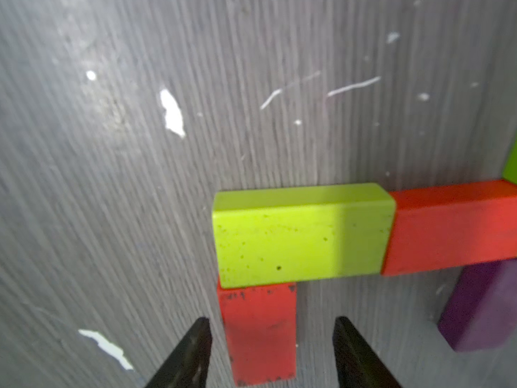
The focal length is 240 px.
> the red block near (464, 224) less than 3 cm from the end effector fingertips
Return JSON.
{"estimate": false}
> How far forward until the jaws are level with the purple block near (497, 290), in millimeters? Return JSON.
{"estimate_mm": 11}
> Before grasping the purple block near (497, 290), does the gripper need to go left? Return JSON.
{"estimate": false}
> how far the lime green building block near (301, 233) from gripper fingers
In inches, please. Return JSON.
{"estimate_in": 1.7}
